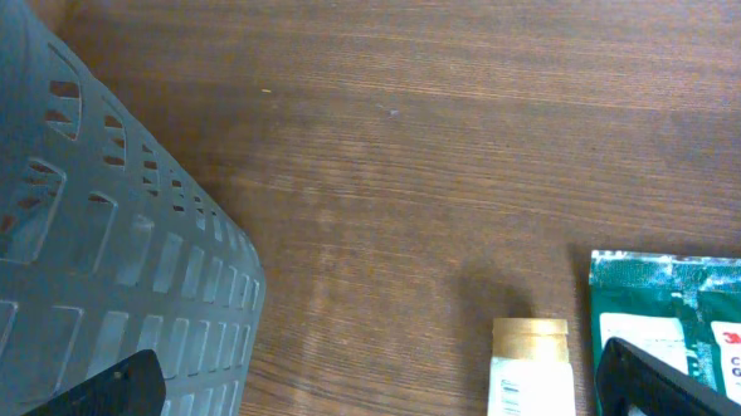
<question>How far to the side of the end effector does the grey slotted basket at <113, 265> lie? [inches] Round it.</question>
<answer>4 in left.</answer>
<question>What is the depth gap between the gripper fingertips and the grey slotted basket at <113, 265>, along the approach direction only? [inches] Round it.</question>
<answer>2 in.</answer>
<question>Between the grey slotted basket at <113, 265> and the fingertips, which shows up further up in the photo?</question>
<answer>The grey slotted basket at <113, 265>.</answer>
